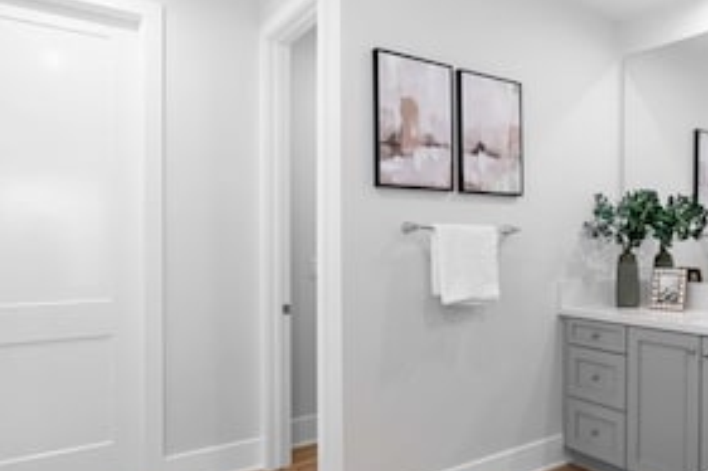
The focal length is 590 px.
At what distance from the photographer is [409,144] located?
250 centimetres

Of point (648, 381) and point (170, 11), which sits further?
point (170, 11)

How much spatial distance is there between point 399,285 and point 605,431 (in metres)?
1.27

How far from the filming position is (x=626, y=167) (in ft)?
10.0

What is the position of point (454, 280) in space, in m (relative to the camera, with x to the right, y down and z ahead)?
(0.47, 0.20, 2.48)

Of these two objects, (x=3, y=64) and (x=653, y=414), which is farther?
(x=3, y=64)

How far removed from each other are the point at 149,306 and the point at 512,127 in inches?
75.1

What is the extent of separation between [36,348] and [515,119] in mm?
2369

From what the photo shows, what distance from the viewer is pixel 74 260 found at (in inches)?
120

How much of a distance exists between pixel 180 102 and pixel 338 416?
1744mm

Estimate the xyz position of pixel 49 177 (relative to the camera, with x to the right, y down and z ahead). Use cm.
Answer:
(-125, -25, 301)

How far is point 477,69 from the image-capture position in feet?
8.79

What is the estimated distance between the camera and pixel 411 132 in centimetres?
250

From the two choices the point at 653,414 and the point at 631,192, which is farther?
the point at 631,192

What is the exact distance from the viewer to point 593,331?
273cm

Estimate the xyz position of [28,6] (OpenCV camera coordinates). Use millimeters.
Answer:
(-1313, -994, 2991)

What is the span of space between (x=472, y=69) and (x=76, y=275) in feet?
6.66

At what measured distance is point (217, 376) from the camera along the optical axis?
3.22 meters

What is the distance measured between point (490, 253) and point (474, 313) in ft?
1.00

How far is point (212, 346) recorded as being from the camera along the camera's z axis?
3.22 m

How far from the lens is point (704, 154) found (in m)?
2.76
